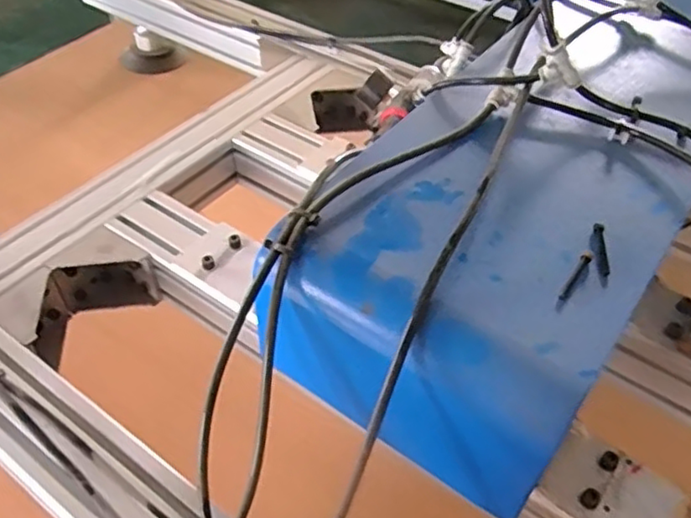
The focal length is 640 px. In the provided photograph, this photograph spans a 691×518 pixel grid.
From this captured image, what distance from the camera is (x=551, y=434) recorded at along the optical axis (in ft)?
1.278

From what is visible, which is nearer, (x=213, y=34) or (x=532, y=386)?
(x=532, y=386)

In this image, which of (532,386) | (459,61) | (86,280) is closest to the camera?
(532,386)

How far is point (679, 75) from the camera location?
2.122 ft

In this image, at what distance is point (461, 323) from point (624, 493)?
216 millimetres

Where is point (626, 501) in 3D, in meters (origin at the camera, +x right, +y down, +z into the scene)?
(0.216, 0.187, 0.497)

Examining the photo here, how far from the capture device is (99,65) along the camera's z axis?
4.175 ft

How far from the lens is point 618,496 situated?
1.643ft

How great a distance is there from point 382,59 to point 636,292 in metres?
0.609

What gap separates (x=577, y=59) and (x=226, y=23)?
21.72 inches

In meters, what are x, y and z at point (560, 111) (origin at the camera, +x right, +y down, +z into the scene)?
(0.198, -0.136, 0.593)

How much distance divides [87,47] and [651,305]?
3.727 ft

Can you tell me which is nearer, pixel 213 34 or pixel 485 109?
pixel 485 109

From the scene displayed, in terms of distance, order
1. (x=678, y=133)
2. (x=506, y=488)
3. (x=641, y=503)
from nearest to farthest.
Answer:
(x=506, y=488) → (x=641, y=503) → (x=678, y=133)

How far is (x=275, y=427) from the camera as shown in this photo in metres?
0.819

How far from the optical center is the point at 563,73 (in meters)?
0.557

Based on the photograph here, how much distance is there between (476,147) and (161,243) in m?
0.342

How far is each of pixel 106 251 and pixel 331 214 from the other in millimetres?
317

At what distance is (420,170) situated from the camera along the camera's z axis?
53.0 centimetres

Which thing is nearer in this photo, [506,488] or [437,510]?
[506,488]

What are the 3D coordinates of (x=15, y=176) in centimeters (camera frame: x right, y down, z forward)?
(-56.2, -14.1, 109.7)

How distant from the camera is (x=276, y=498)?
81.7cm

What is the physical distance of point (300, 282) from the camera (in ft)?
1.562
